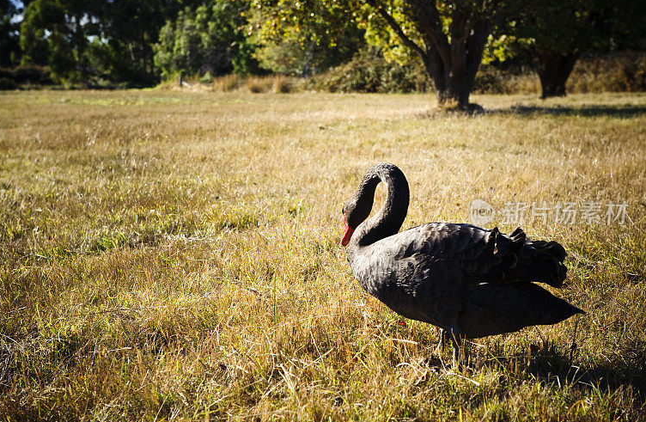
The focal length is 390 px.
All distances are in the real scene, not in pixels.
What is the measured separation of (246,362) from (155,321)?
799 mm

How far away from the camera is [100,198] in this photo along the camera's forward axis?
5254 mm

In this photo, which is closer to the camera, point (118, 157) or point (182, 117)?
point (118, 157)

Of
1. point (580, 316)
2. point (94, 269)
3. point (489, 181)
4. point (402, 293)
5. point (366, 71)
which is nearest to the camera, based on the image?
point (402, 293)

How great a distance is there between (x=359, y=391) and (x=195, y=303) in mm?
1396

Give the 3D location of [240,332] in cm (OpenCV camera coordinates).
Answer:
(-55, 80, 254)

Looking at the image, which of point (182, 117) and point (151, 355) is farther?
point (182, 117)

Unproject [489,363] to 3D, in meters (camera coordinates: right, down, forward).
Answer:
(0.97, 0.88, 2.27)

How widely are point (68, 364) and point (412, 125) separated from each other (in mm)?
9935

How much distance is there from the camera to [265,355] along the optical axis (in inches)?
88.0

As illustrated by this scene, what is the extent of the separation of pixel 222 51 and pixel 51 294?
157 ft

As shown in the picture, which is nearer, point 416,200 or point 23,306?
point 23,306

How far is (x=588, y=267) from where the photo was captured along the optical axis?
10.8 ft

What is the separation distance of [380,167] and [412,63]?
101ft

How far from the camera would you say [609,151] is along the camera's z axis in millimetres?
6805

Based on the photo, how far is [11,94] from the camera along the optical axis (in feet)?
93.7

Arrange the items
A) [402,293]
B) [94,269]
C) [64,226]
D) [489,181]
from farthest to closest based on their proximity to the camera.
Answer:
1. [489,181]
2. [64,226]
3. [94,269]
4. [402,293]

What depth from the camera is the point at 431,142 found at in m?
8.40

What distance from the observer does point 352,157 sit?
7.42 m

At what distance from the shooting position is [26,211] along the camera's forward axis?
4751mm

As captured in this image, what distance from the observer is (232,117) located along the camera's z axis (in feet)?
46.0

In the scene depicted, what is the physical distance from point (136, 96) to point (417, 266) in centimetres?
2758

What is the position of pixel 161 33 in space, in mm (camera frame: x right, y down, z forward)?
(-20073, -21923, 47826)
